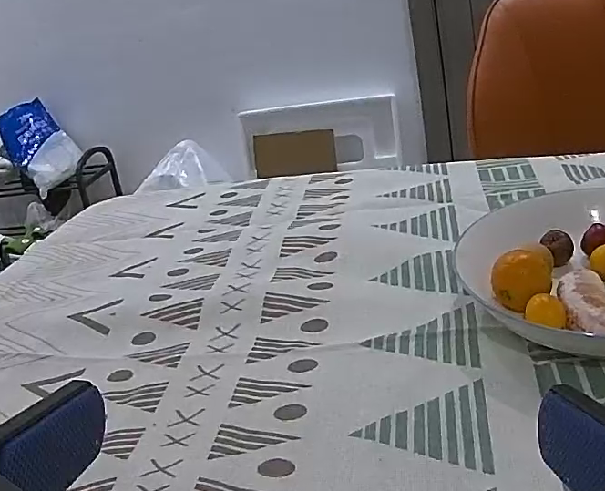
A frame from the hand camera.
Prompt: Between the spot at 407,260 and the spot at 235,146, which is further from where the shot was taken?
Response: spot at 235,146

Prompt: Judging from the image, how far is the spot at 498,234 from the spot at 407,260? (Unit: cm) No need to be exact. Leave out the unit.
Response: 7

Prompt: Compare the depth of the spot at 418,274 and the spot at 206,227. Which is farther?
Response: spot at 206,227

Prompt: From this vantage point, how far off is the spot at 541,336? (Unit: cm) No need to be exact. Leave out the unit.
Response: 35

